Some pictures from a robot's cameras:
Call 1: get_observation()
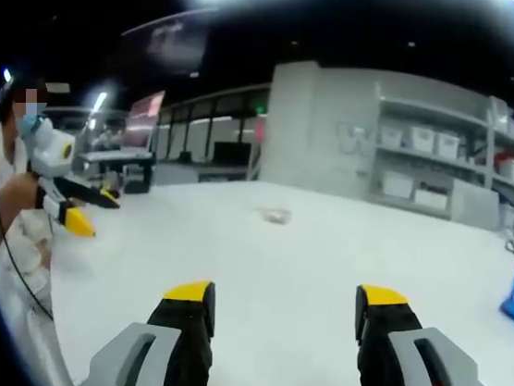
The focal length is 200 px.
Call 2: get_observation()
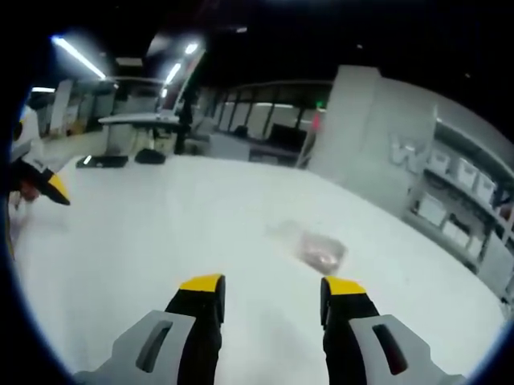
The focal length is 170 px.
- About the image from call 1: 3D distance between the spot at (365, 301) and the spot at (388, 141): 2.396 meters
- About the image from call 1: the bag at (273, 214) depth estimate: 0.490 meters
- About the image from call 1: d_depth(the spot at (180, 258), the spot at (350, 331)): 0.121 meters
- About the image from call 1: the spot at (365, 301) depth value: 0.077 meters
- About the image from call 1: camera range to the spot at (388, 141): 1.852 meters
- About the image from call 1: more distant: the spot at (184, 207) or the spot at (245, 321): The spot at (184, 207)
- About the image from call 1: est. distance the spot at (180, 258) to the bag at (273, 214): 0.281 meters
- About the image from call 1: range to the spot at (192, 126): 4.413 meters
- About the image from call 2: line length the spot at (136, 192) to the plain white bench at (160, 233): 0.131 meters
